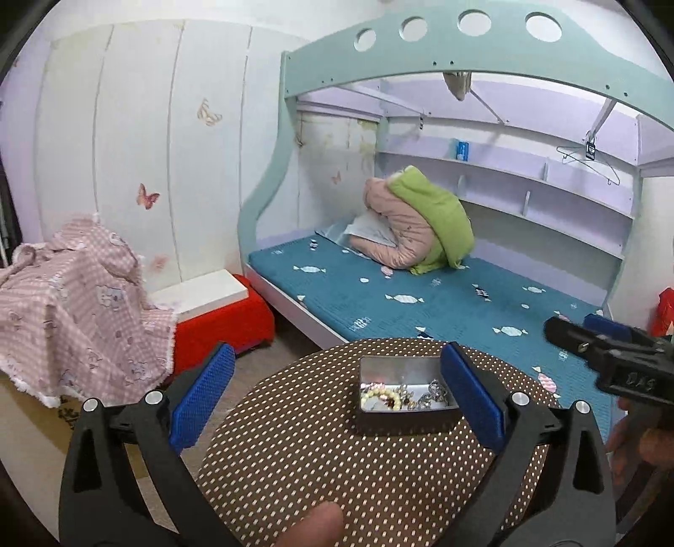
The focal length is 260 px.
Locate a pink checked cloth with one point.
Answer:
(68, 303)

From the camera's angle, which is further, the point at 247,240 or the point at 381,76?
the point at 247,240

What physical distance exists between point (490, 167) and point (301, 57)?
123.4cm

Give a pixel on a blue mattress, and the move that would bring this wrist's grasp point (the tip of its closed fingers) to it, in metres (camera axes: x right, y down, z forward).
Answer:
(422, 290), offset (0.410, 0.059, 1.065)

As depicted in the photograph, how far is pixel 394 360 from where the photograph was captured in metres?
0.343

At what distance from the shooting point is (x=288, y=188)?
150.7 cm

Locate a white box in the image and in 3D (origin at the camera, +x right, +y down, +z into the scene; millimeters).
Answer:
(206,292), at (-641, 107, 1154)

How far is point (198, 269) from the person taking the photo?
4.218 ft

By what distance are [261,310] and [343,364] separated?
925 millimetres

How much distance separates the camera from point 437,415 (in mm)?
263

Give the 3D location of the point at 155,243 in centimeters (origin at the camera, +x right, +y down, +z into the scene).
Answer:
(-91.5, -13.7, 106.6)

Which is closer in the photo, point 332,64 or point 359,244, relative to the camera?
point 332,64

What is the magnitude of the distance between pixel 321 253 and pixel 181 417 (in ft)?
4.827

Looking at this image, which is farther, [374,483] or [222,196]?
[222,196]

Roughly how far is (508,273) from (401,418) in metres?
1.521

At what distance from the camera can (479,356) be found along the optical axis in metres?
0.420

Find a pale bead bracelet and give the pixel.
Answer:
(381, 395)

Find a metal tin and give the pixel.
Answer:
[422, 365]

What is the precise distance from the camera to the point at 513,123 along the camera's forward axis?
1104mm

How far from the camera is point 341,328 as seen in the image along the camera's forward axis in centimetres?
94.9

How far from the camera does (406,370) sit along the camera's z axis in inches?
13.89

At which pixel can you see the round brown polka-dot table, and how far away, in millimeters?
(320, 454), 265 millimeters

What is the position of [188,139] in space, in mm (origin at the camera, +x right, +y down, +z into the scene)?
(-727, -646, 996)
